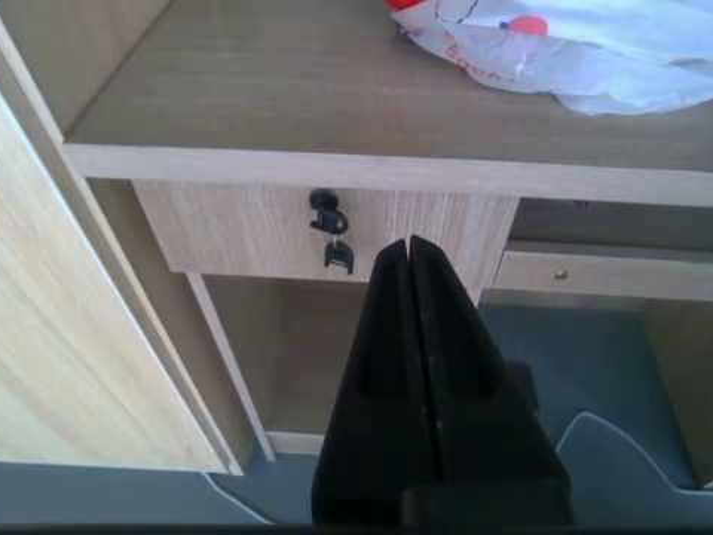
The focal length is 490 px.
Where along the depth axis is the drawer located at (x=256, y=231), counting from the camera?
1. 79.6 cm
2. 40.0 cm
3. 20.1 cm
2
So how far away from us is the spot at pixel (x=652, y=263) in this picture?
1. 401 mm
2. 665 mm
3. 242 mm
1
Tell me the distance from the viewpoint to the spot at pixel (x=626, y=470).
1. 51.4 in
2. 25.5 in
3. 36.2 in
3
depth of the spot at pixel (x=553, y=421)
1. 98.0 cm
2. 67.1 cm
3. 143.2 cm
1
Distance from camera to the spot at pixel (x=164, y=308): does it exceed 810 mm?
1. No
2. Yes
1
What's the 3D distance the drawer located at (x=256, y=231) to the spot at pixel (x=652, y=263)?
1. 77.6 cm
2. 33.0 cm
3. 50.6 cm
2
